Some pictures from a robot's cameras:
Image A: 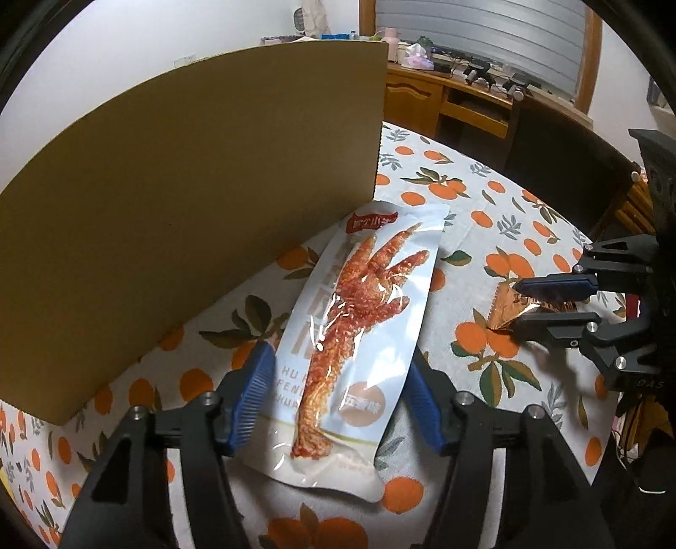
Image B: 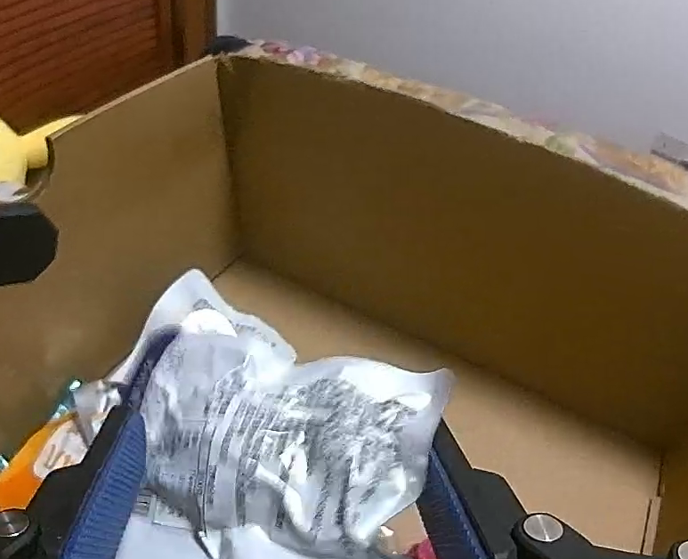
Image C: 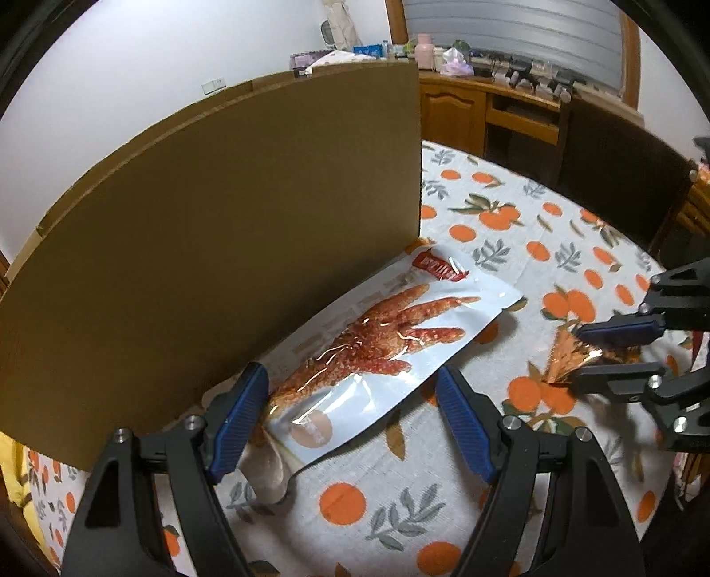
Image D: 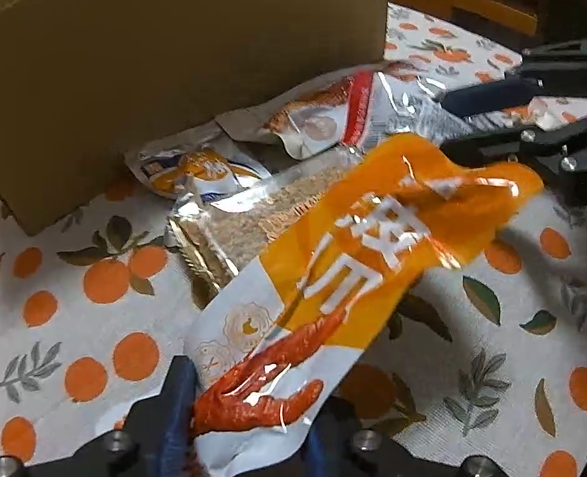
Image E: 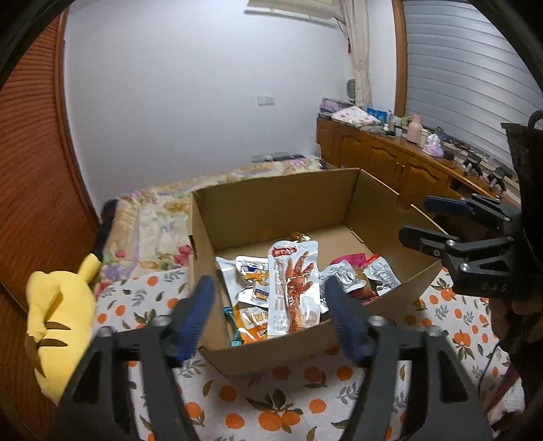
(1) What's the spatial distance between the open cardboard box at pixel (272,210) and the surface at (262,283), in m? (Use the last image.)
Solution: approximately 0.14 m
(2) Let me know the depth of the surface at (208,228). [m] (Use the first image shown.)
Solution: approximately 0.11 m
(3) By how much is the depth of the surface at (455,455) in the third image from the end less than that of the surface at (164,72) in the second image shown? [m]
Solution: 1.04 m
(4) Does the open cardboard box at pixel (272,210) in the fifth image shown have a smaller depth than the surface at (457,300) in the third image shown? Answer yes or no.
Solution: no
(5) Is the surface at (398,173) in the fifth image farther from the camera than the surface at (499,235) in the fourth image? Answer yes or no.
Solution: yes
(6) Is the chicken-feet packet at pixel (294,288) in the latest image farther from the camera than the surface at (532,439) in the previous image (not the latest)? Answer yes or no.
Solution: yes
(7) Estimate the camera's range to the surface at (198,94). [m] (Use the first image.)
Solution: approximately 0.07 m
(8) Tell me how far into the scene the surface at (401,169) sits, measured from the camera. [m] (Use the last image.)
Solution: approximately 1.27 m
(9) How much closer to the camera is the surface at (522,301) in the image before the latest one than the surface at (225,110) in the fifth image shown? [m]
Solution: 1.55 m
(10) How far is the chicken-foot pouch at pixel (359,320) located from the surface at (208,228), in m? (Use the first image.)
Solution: approximately 0.08 m
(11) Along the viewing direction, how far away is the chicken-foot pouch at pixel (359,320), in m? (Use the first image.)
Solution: approximately 0.12 m
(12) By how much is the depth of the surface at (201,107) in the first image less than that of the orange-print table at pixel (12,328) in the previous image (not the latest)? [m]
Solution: 0.08 m
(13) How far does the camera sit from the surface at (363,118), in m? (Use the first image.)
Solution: approximately 0.13 m
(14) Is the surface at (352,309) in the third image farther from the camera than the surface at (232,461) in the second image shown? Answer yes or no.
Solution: yes
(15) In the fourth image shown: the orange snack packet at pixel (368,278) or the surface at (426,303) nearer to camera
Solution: the orange snack packet at pixel (368,278)
